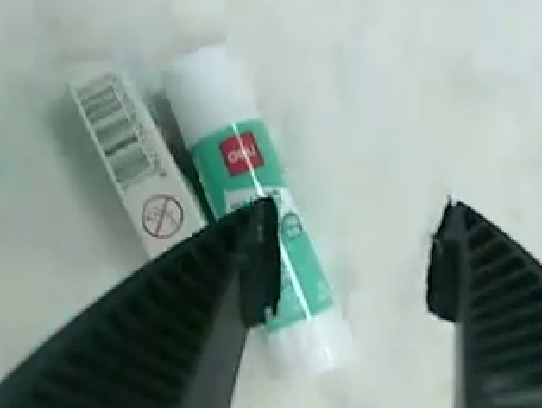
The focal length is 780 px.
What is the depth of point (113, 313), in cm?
10.0
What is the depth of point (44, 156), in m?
0.20
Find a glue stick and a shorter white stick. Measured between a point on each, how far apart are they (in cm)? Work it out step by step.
Glue stick: at (245, 154), depth ≈ 18.6 cm
Shorter white stick: at (128, 156), depth ≈ 18.9 cm
Gap across the image ≈ 2.9 cm
Depth gap = 18.9 - 18.6 = 0.3 cm
Distance = sqrt(gap across the image^2 + depth gap^2) = sqrt(2.9^2 + 0.3^2) = 2.9 cm
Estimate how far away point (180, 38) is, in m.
0.21
